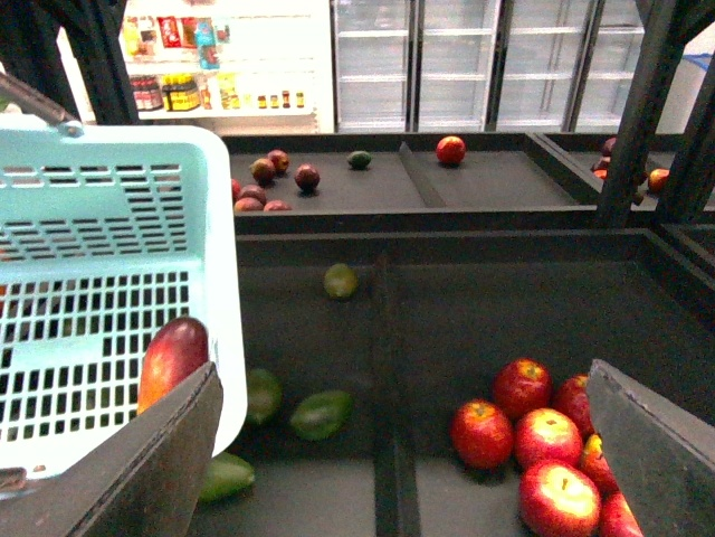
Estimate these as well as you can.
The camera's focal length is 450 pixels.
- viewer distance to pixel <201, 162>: 420 mm
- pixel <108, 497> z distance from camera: 65 mm
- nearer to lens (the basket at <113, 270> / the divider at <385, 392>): The basket
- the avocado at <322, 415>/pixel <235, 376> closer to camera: Pixel <235, 376>
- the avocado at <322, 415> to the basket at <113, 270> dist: 308 mm
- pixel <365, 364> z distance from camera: 712 mm
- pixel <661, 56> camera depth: 766 mm
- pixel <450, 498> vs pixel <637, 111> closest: Pixel <450, 498>
